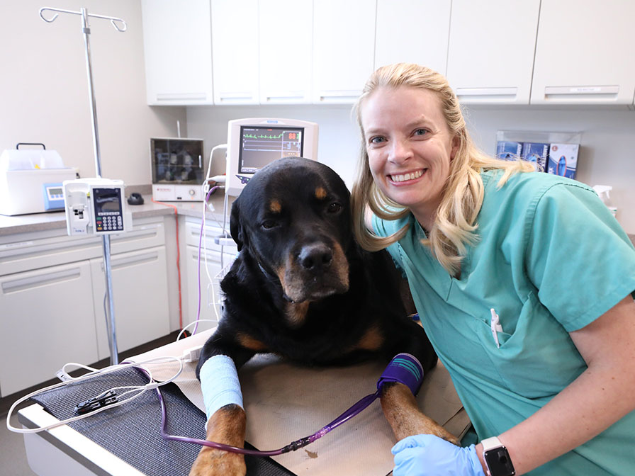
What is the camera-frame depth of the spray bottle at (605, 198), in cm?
223.0
